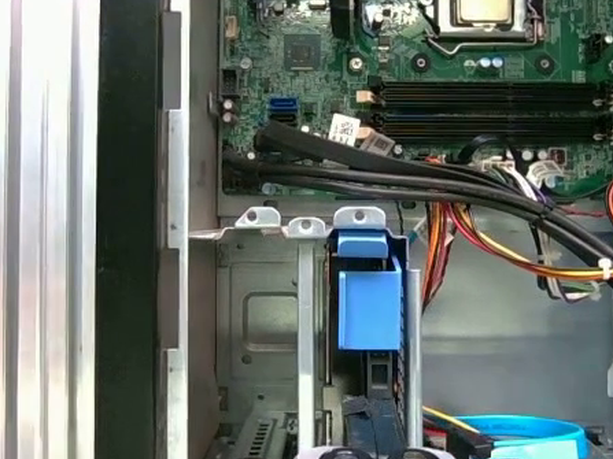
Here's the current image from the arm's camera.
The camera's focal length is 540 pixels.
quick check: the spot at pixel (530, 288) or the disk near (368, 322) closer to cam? The disk near (368, 322).
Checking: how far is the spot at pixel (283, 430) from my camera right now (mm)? About 310 mm.
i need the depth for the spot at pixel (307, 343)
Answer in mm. About 186 mm.
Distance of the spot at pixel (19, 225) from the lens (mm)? About 349 mm.
